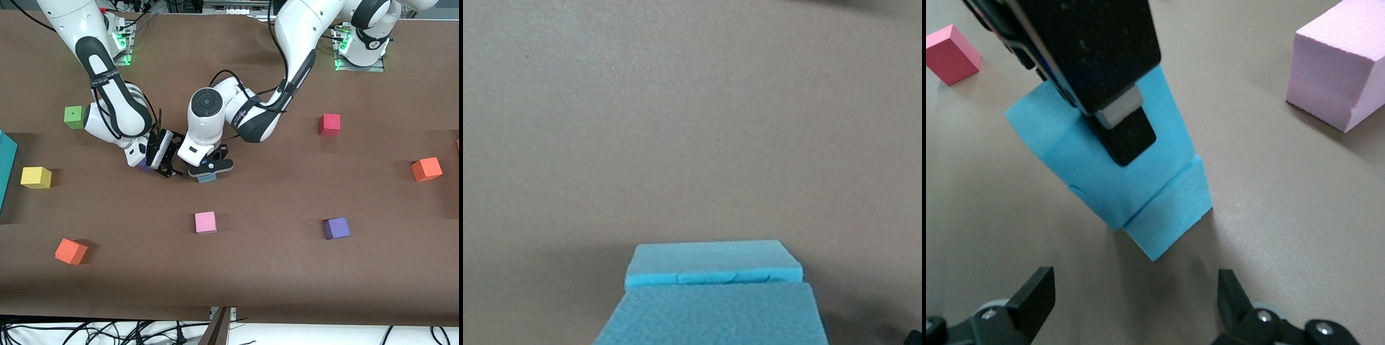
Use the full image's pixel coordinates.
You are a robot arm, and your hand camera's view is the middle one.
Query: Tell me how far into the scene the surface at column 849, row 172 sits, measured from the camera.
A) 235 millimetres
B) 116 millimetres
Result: A
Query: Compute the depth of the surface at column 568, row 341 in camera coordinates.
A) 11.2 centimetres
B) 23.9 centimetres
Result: B
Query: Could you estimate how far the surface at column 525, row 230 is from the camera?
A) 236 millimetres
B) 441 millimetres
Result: A
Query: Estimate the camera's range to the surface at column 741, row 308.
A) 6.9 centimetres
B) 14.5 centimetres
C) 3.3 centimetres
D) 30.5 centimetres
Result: B
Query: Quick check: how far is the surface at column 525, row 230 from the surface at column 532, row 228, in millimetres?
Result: 3 millimetres
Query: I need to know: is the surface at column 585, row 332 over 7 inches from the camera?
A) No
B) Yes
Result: B
